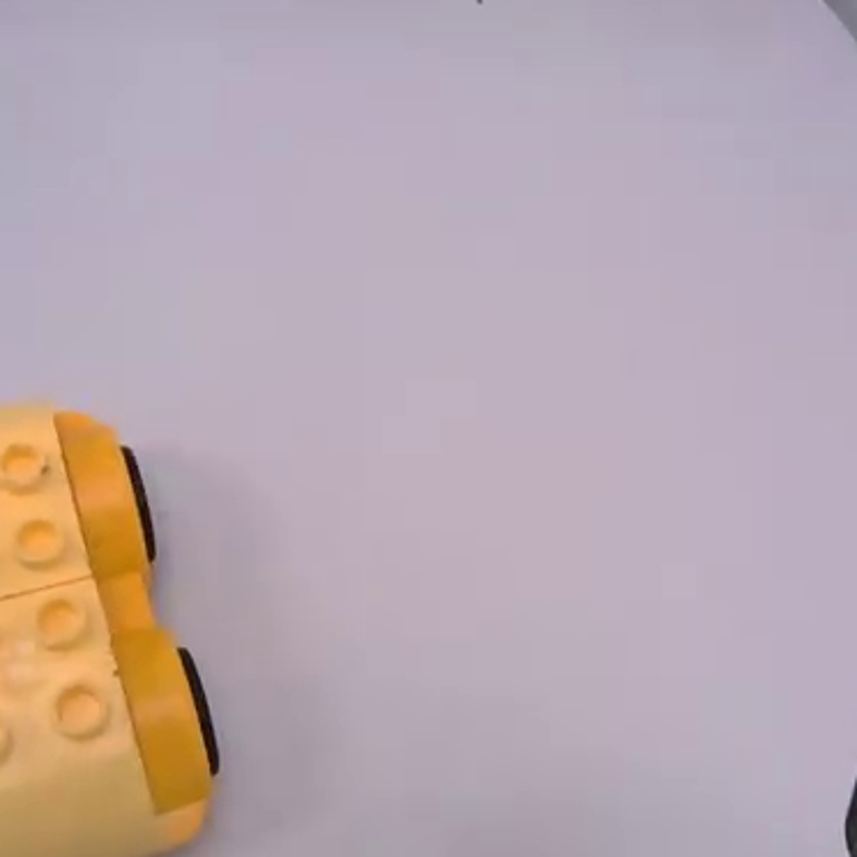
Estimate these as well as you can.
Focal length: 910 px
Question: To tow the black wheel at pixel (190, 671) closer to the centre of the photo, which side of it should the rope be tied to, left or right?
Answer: Right

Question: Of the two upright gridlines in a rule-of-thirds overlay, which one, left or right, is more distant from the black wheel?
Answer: Right

